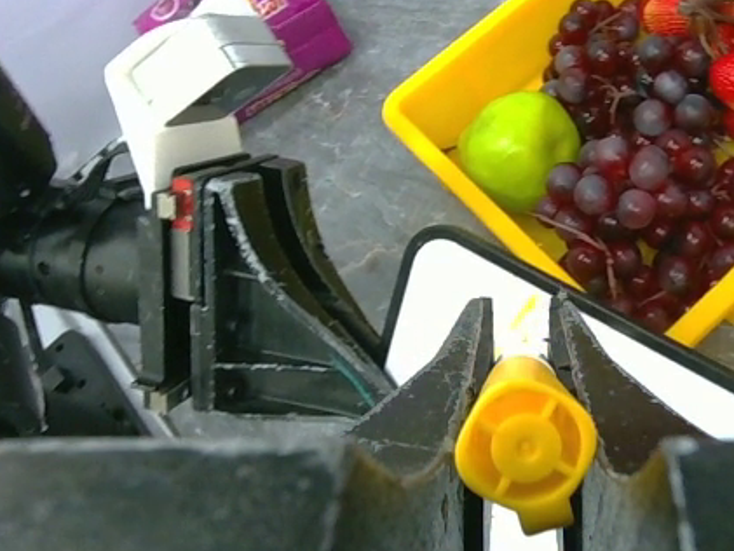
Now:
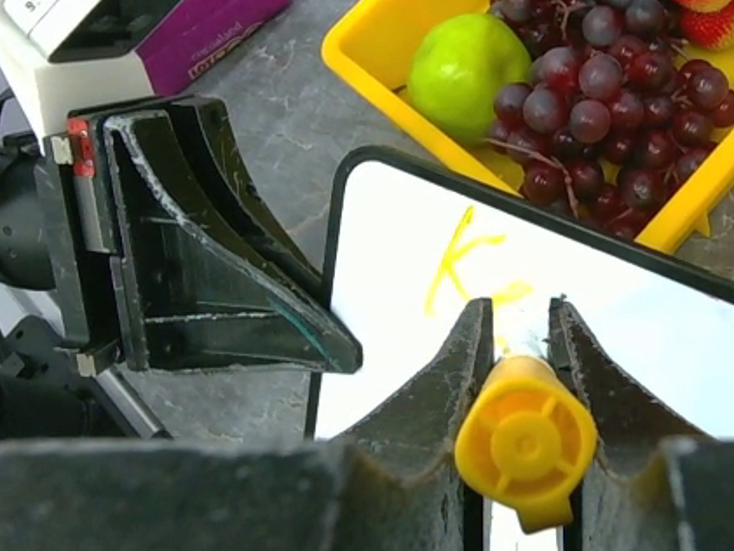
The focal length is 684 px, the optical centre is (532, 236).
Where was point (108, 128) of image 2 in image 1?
[210, 189]
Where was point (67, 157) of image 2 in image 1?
[170, 213]
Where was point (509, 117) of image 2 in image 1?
[560, 197]
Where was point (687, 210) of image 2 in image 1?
[723, 302]
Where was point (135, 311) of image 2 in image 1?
[208, 356]
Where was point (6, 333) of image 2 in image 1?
[46, 346]
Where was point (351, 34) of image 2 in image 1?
[412, 97]
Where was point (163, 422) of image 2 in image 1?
hidden
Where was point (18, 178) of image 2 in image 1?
[113, 221]
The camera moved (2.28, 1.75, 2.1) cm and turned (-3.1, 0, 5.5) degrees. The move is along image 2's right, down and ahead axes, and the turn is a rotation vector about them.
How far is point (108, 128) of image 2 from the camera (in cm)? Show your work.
Match in image 1: (210, 189)
Lens distortion: small
Corrected for the turn = (210, 189) rotated by (3.1, 0, -5.5) degrees = (204, 183)
Disparity in x = 204 - 108 = 96 px
Pixels from centre = 204 - 532 = -328 px
Depth = (focal length * move right - pixels from centre * move ahead) / disparity = (684 * 2.28 - (-328) * 2.1) / 96 = (1559.52 - (-688.8)) / 96 = 2248.32 / 96 = 23.4 cm
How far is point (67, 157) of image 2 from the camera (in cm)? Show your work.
Match in image 1: (170, 213)
Lens distortion: small
Corrected for the turn = (170, 213) rotated by (3.1, 0, -5.5) degrees = (167, 211)
Disparity in x = 167 - 67 = 100 px
Pixels from centre = 167 - 532 = -365 px
Depth = (focal length * move right - pixels from centre * move ahead) / disparity = (684 * 2.28 - (-365) * 2.1) / 100 = (1559.52 - (-766.5)) / 100 = 2326.02 / 100 = 23.3 cm
